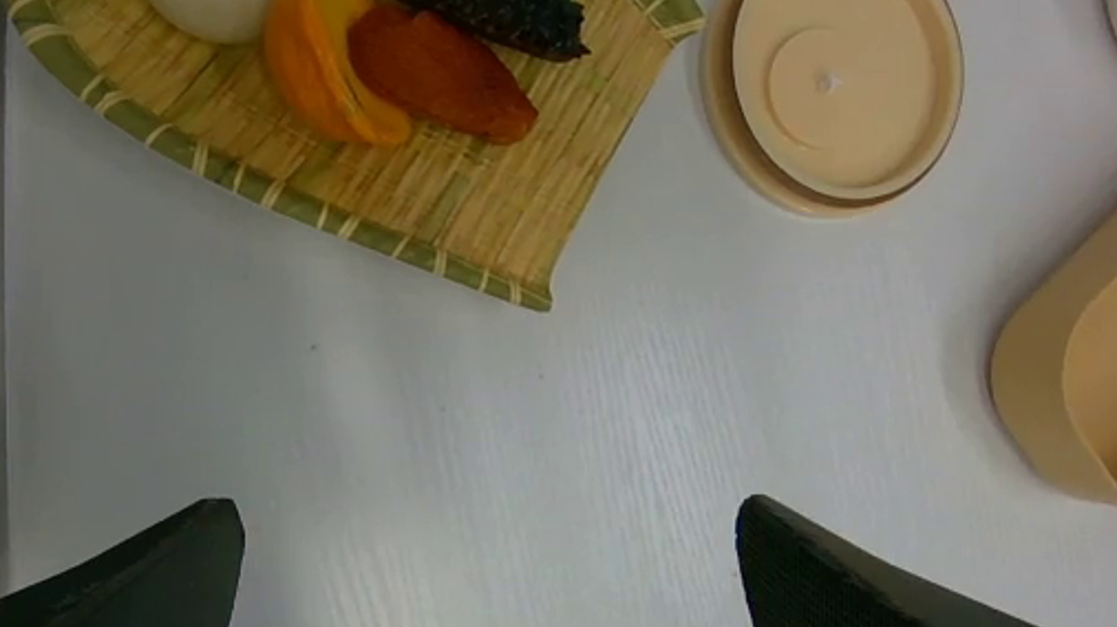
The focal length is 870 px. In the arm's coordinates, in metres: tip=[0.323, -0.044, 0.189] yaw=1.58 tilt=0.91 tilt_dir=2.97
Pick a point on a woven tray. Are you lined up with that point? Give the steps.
Woven tray: at (475, 213)
Going straight down, the gripper lands at: (382, 467)
Error right in the image ~ 0.030 m
Error up in the image ~ 0.089 m
Image right, in the arm's axes = (cos(yaw), sin(yaw)) = (cos(1.58), sin(1.58)) = (-0.009, 1.000)
Image up, in the arm's axes = (-sin(yaw), cos(yaw)) = (-1.000, -0.009)
Move = error right * image right + error up * image up = 0.030 * (-0.009, 1.000) + 0.089 * (-1.000, -0.009) = (-0.089, 0.029) m
New position = tip + move = (0.323, -0.044) + (-0.089, 0.029) = (0.234, -0.015) m
Length of the move = sqrt((-0.089)**2 + 0.029**2) = 0.094 m
Lined up (within 0.02 m)? 0.094 >= 0.02, so no
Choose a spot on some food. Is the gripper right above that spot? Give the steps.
Food: at (511, 7)
Going straight down, the gripper lands at: (382, 467)
Error right in the image ~ 0.036 m
Error up in the image ~ 0.150 m
Image right, in the arm's axes = (cos(yaw), sin(yaw)) = (cos(1.58), sin(1.58)) = (-0.009, 1.000)
Image up, in the arm's axes = (-sin(yaw), cos(yaw)) = (-1.000, -0.009)
Move = error right * image right + error up * image up = 0.036 * (-0.009, 1.000) + 0.150 * (-1.000, -0.009) = (-0.150, 0.035) m
New position = tip + move = (0.323, -0.044) + (-0.150, 0.035) = (0.173, -0.009) m
Length of the move = sqrt((-0.150)**2 + 0.035**2) = 0.154 m
Lined up (within 0.02 m)? 0.154 >= 0.02, so no
